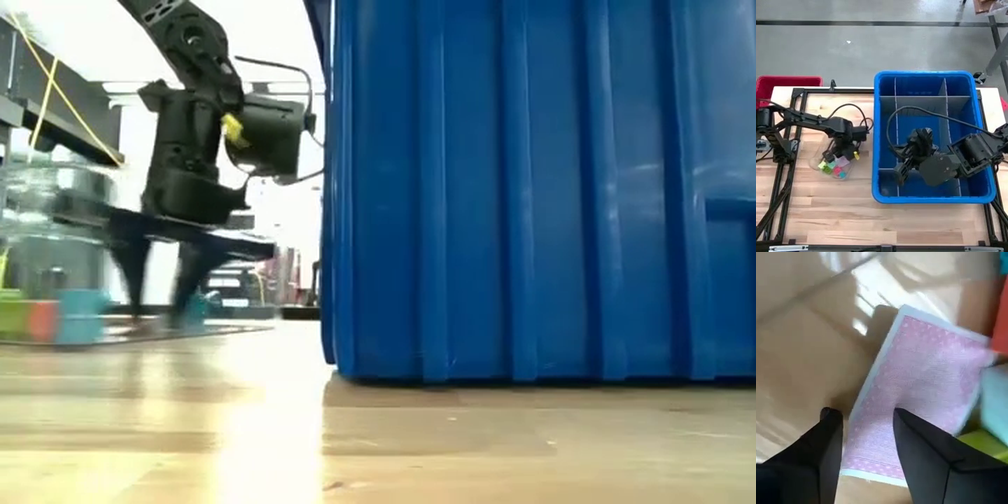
distance from camera to the pink block at (921,384) ... 113 mm
camera depth of the point at (787,358) ... 96 mm
sensor-to-point at (913,327) distance ... 103 mm
camera range to the point at (950,301) ... 107 mm
true distance the pink block at (921,384) to the point at (892,478) ... 54 mm
true distance the point at (827,379) to the point at (787,358) ... 20 mm
distance from camera to the point at (890,325) ... 103 mm
the point at (840,318) z distance from camera ... 97 mm
